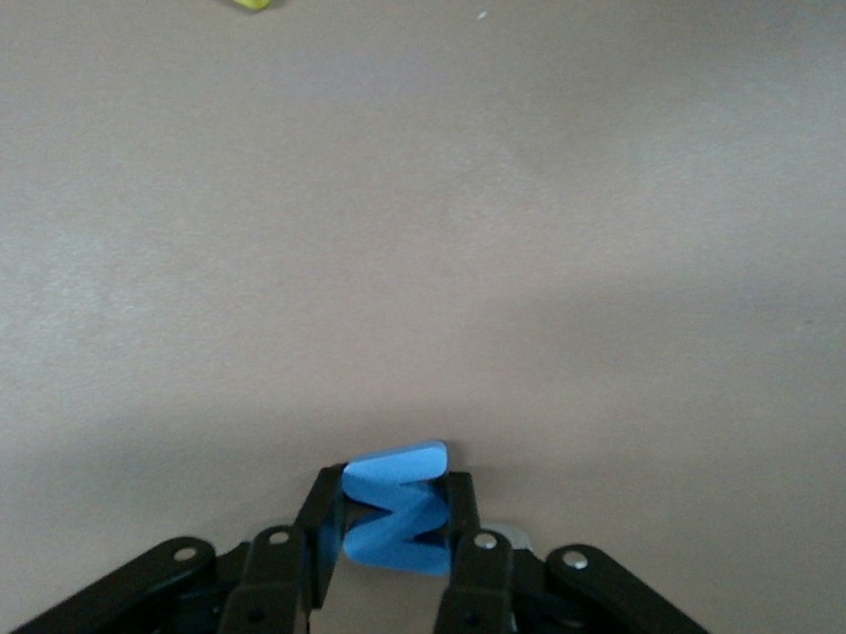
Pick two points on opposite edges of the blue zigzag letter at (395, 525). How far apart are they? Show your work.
Real size ~ 3.4 cm
Opposite edges: (394, 450), (396, 569)
Size in the image = sqrt((396 - 394)**2 + (569 - 450)**2) = 119 px
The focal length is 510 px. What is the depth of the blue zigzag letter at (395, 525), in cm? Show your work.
Distance from the camera = focal length * real size / size in the image = 510 * 3.4 / 119 = 14.6 cm
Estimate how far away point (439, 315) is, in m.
0.157
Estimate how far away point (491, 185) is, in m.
0.156
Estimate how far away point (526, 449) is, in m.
0.159
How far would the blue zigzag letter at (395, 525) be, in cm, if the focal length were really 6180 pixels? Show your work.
Distance from the camera = focal length * real size / size in the image = 6180 * 3.4 / 119 = 176.6 cm
